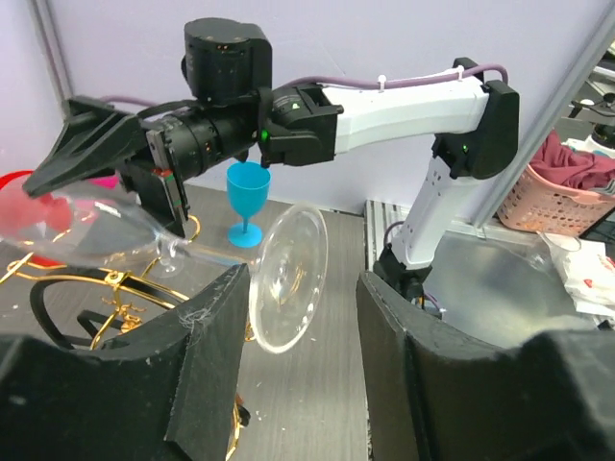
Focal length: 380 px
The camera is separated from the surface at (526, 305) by 80.4 cm.
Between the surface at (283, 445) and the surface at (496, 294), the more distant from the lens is the surface at (496, 294).
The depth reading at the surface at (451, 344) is 7.6 cm.
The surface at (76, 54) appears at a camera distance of 77.5 cm.
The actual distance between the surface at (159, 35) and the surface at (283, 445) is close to 76.9 cm.
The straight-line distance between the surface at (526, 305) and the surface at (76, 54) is 109.2 cm.
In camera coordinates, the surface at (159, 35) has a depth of 73.6 cm.
